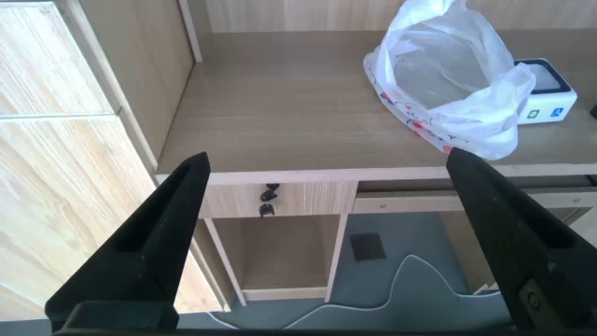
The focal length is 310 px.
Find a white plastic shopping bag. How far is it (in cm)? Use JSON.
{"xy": [451, 84], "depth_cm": 60.4}
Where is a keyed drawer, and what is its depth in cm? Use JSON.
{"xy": [312, 197], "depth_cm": 53.9}
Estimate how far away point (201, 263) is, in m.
0.69
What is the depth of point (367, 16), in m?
0.72
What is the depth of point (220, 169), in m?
0.47
